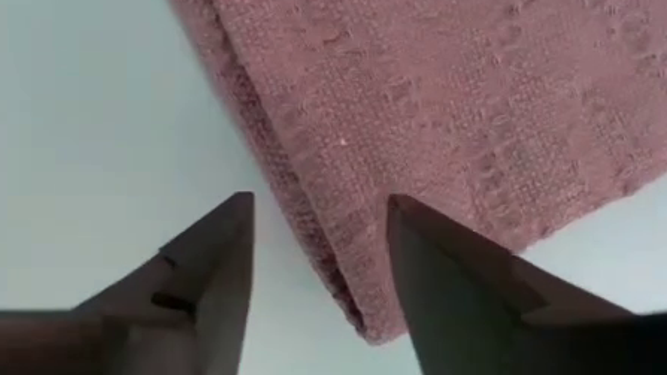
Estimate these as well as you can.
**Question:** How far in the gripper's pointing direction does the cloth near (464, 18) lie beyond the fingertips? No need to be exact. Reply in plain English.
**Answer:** 5 centimetres forward.

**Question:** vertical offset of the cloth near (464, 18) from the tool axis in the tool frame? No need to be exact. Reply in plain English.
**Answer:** You'd move 4 centimetres up.

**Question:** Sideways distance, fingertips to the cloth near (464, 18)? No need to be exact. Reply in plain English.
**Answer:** 5 centimetres right, approximately.

